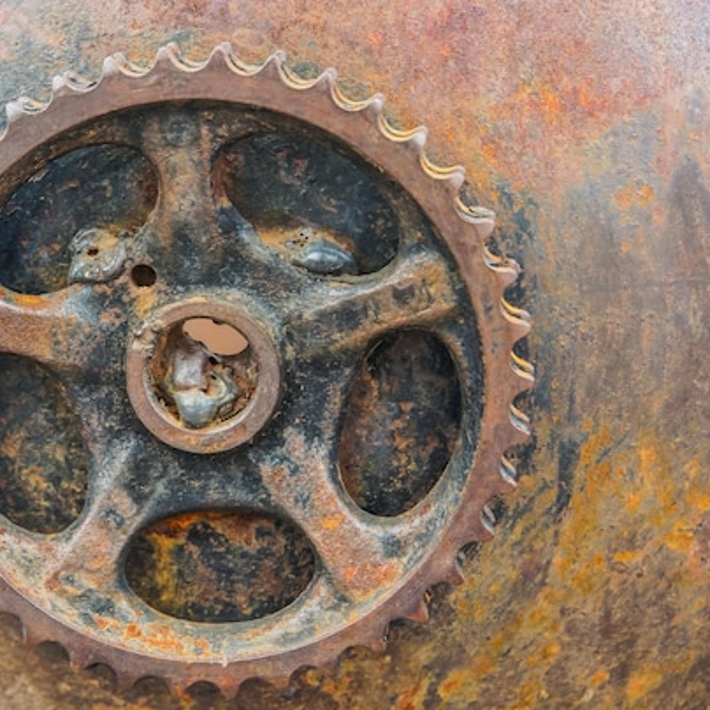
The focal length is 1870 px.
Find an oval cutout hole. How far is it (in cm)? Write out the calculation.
Position in the image: (220, 566)
Edges: (125, 568), (313, 565)
Apparent size = sqrt((313 - 125)^2 + (568 - 565)^2) = 188 px
Physical size: about 8.9 cm
Distance from the camera = focal length * physical size / apparent size = 1870 * 8.9 / 188 = 88.5 cm
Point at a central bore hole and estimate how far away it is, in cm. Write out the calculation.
Position in the image: (202, 371)
Edges: (195, 318), (211, 426)
Apparent size = sqrt((211 - 195)^2 + (426 - 318)^2) = 109 px
Physical size: about 4.9 cm
Distance from the camera = focal length * physical size / apparent size = 1870 * 4.9 / 109 = 84.1 cm
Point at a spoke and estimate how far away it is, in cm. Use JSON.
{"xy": [18, 326], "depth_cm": 84.4}
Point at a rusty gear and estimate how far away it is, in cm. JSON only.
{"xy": [282, 336], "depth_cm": 84.0}
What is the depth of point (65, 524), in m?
0.890
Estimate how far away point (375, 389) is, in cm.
86.2
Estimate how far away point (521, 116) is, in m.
0.842
